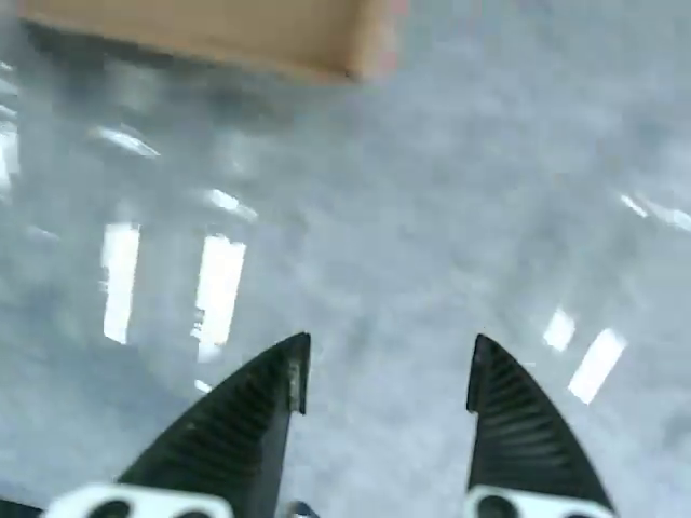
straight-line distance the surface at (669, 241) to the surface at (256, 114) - 18.7 cm
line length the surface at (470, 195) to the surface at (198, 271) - 12.7 cm
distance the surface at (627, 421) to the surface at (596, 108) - 15.9 cm
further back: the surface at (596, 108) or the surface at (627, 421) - The surface at (627, 421)
